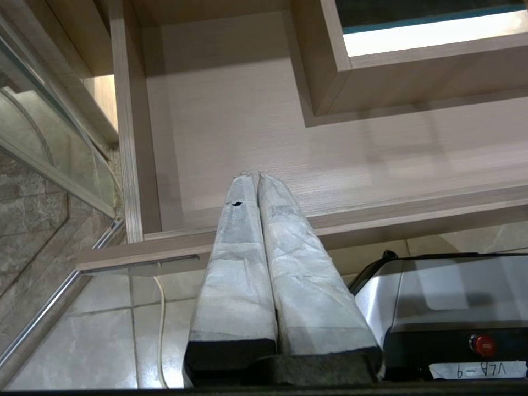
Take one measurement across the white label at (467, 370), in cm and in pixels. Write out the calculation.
True size ≈ 12.8 cm
Edges: (430, 371), (527, 369)
Apparent size = √((527 - 430)² + (371 - 369)²) = 97 px
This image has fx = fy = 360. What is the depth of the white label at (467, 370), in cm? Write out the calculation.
Depth = focal length · true size / apparent size = 360 · 12.8 / 97 = 47.5 cm
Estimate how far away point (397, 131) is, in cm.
53.3
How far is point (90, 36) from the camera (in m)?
0.528
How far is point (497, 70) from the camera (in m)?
0.476
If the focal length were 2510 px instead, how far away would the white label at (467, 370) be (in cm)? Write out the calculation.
Depth = focal length · true size / apparent size = 2510 · 12.8 / 97 = 331.2 cm
